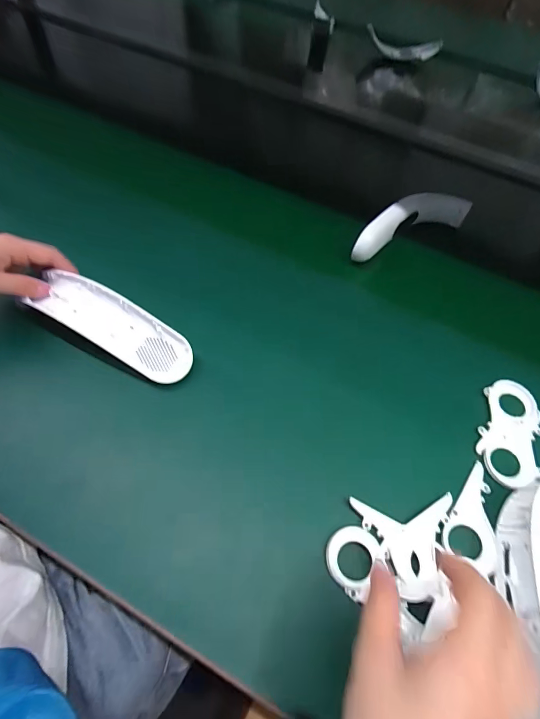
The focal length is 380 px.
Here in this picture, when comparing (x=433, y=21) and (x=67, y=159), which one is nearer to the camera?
(x=67, y=159)

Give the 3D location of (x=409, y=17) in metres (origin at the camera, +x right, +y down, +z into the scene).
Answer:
(0.480, -1.177, 1.301)

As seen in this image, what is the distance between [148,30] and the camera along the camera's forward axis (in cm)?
119.2

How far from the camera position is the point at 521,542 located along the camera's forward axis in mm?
309

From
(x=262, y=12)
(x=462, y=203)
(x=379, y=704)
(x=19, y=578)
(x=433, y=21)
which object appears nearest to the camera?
(x=379, y=704)

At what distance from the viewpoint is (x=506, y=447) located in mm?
362

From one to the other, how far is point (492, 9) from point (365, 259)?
1.374 metres

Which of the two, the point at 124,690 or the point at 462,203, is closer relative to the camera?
the point at 124,690

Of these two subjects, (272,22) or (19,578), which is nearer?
(19,578)

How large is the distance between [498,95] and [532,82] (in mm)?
101

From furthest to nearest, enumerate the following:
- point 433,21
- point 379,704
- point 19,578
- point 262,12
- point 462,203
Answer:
point 433,21 > point 262,12 > point 462,203 > point 19,578 > point 379,704

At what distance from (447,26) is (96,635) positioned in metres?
1.850

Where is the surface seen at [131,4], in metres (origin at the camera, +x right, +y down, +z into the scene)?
(-0.417, -1.065, 1.135)

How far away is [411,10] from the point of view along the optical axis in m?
1.291

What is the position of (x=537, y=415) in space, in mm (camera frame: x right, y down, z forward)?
(268, 57, 379)

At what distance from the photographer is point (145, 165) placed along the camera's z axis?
579 millimetres

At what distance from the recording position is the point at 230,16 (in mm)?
1156

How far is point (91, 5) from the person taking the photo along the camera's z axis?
1.161 meters

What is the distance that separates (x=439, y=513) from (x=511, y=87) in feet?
3.478

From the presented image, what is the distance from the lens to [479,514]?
32.4cm

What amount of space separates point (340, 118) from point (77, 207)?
526mm

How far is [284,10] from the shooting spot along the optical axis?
1035 mm

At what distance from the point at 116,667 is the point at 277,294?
17.58 inches
